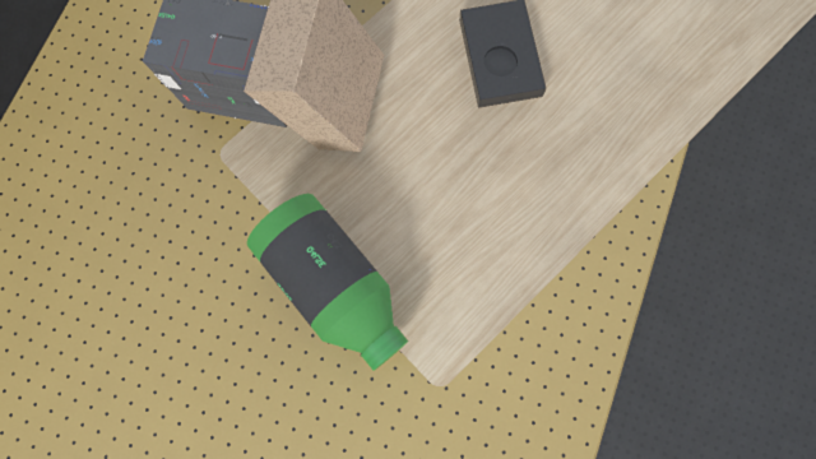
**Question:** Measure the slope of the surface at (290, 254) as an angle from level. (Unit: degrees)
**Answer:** 16°

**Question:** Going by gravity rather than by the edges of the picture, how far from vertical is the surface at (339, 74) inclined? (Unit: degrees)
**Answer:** 21°

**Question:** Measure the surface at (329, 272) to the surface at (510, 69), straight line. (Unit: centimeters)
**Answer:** 21.0 centimetres

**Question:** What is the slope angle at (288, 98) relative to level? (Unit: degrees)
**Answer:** 90°

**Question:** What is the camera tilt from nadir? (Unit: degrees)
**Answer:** 13°

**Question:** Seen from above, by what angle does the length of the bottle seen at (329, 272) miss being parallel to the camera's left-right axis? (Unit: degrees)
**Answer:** 50°

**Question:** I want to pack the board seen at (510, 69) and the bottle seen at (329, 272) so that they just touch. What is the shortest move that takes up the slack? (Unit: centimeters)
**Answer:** 14.1 centimetres

